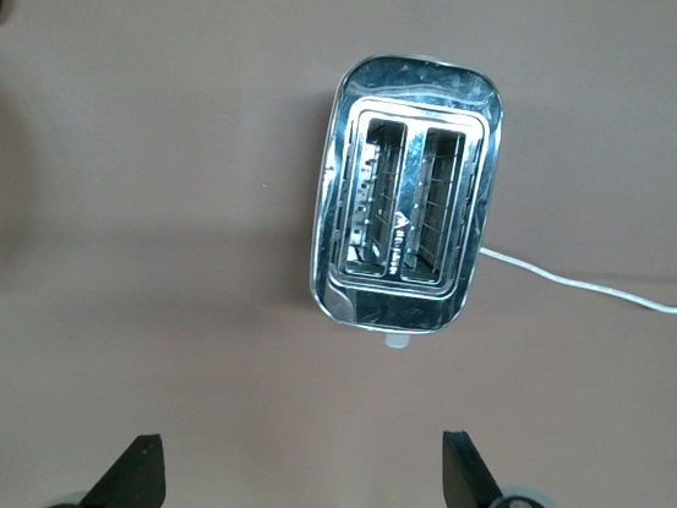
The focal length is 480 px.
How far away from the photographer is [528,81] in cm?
58.4

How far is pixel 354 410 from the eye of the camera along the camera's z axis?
0.654 metres

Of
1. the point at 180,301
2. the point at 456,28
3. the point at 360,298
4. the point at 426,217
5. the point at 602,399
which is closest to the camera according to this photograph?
the point at 360,298

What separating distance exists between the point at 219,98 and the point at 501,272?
0.420 metres

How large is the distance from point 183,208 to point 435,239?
1.047 feet

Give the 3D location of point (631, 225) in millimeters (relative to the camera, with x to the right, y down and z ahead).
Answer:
(383, -37, 619)

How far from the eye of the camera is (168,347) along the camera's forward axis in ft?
2.067

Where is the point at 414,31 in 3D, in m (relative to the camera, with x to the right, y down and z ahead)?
(0.090, -0.265, 0.569)

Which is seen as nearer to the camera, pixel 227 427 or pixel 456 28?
pixel 456 28

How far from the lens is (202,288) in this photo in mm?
617

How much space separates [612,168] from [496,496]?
60.5 centimetres

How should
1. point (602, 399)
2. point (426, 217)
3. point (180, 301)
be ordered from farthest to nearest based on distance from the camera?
point (602, 399) > point (180, 301) > point (426, 217)

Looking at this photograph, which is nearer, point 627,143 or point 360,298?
point 360,298

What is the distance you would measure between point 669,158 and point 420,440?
49.6 cm

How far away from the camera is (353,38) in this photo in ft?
1.867

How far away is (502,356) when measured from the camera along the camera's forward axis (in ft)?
2.123

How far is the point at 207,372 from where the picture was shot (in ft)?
2.093

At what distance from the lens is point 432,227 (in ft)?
1.645

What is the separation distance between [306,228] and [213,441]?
0.330 m

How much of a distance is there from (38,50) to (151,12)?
0.466 ft

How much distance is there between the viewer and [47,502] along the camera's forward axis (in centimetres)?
66.6

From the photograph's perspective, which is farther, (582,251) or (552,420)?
(552,420)

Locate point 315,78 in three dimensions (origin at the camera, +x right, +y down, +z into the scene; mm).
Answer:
(-28, -210, 576)
